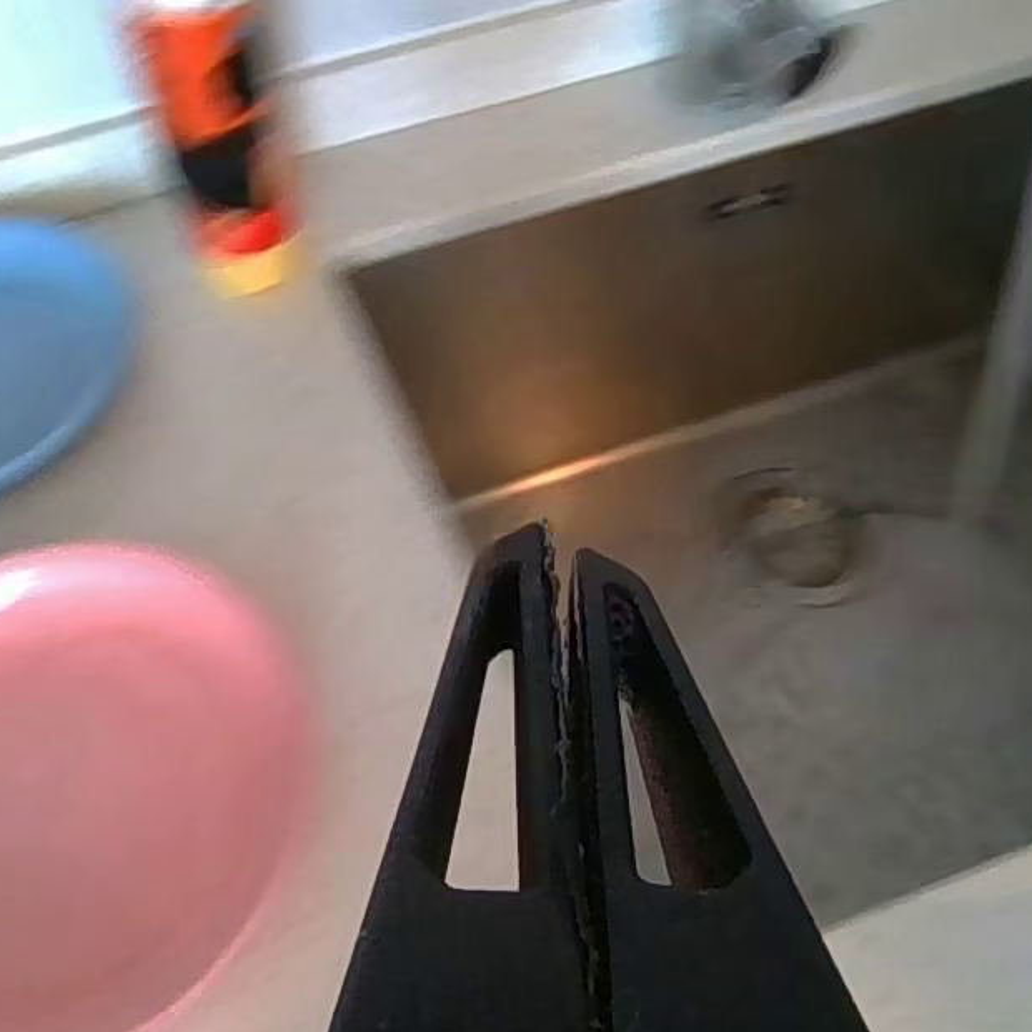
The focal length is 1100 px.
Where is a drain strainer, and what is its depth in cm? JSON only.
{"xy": [793, 530], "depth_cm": 70.8}
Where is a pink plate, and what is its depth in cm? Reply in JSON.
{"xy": [15, 809], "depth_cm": 39.6}
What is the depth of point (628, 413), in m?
0.739
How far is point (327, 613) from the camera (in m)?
0.436
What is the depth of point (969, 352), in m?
0.779
